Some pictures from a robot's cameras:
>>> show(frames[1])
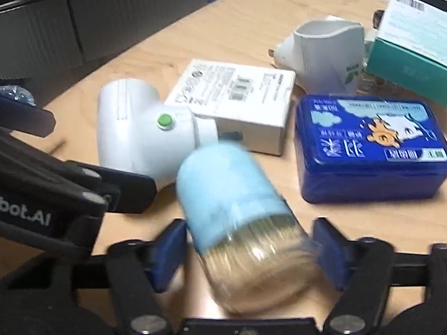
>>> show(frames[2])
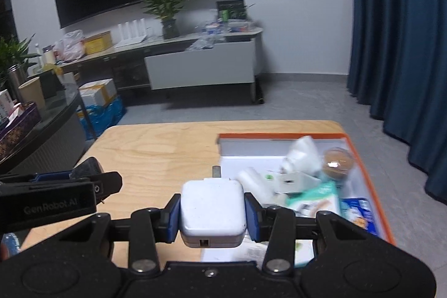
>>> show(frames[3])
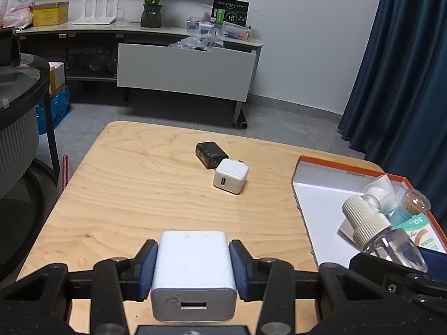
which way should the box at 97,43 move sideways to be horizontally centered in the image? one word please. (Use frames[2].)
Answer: Right
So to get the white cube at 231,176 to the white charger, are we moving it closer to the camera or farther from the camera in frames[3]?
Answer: Closer
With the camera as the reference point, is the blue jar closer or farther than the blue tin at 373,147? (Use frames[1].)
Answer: Closer
